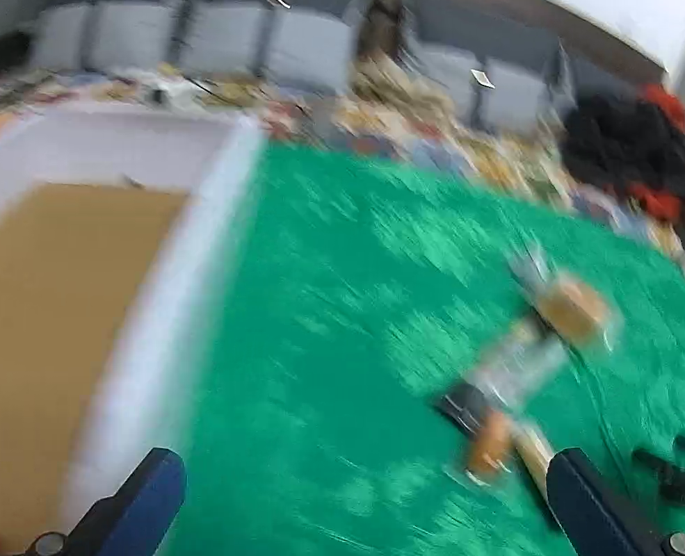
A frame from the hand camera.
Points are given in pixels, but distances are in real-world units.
* **point x=125, y=511 → point x=293, y=371 length:** 244mm.
* **point x=116, y=185 vs point x=125, y=511 nearer:** Point x=125, y=511.
* **depth gap point x=606, y=297 vs point x=293, y=371:** 205mm.
* **point x=11, y=166 distance to camera:** 381mm.
* **point x=295, y=431 distance from viewpoint:** 276mm.
* **point x=660, y=110 range from camera:** 1091mm.
